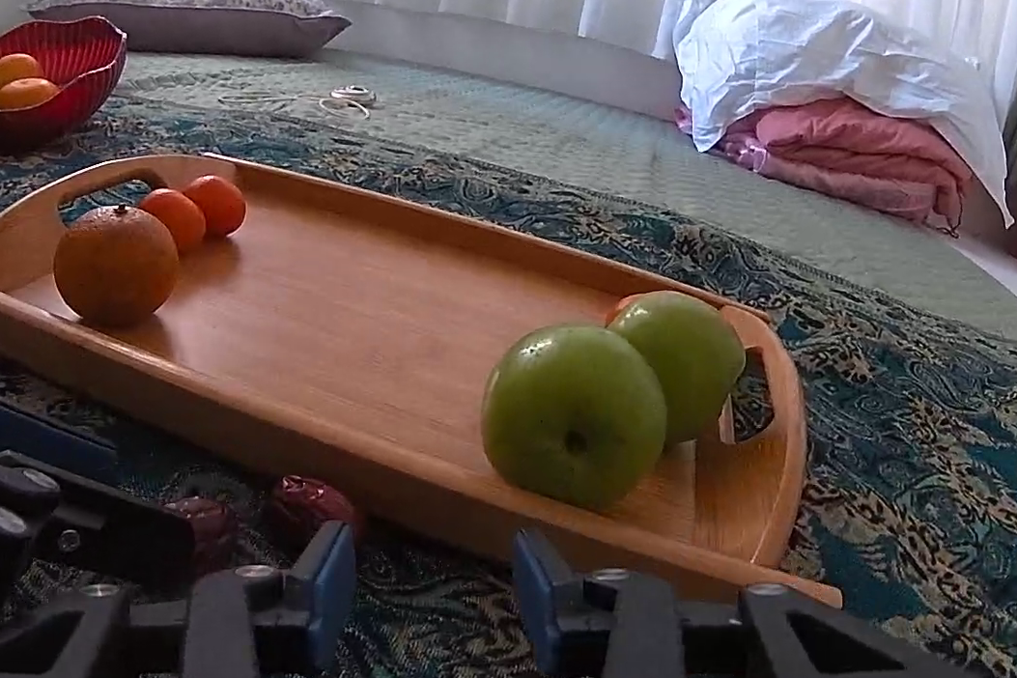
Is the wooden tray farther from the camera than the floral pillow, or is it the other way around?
The floral pillow

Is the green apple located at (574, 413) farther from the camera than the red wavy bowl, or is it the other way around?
The red wavy bowl

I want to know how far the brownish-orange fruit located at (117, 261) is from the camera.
About 25.7 cm

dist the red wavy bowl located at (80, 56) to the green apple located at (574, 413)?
About 66.7 cm

